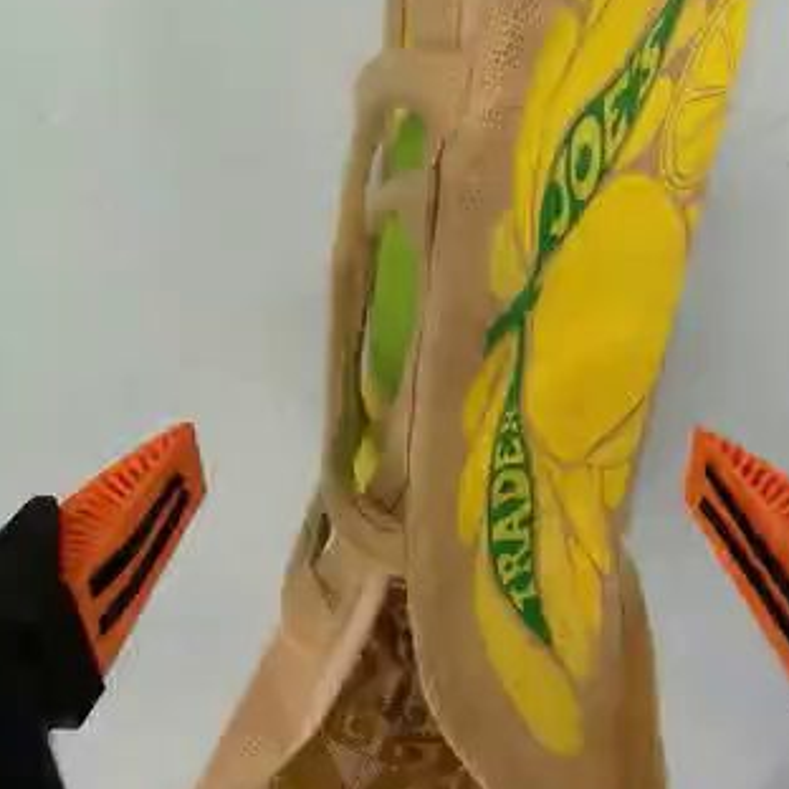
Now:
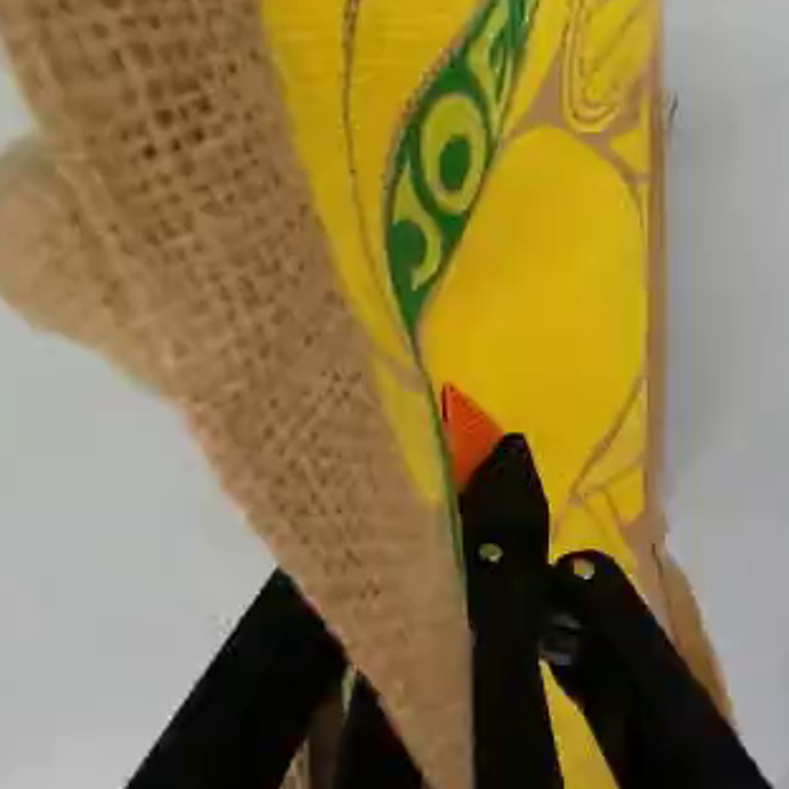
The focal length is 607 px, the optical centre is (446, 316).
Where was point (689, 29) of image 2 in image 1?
hidden
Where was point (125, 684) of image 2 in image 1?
[168, 648]
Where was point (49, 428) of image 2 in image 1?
[134, 405]
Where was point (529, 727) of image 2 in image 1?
on the gripper
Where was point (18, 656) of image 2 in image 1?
hidden
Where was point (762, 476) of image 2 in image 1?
hidden
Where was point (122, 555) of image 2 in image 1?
hidden
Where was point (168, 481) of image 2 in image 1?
[225, 455]
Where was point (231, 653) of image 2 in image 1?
on the gripper
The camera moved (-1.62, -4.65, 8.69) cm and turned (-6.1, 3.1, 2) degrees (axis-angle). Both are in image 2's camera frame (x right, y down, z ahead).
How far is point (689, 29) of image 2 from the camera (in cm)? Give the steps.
Match in image 1: hidden, so can't triangulate
Estimated depth ≈ 30.8 cm
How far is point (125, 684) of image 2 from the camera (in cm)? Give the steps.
Match in image 1: (168, 648)
Lens distortion: small
Corrected for the turn = (168, 648) rotated by (6.1, -3.1, -2) degrees = (153, 585)
Disparity in y = 585 - 684 = -99 px
Pixels from centre = 585 - 316 = 269 px
Depth = (focal length * move down - pixels from centre * move ahead) / disparity = (607 * (-4.65) - 269 * 8.69) / (-99) = (-2822.55 - 2337.61) / (-99) = -5160.16 / (-99) = 52.1 cm
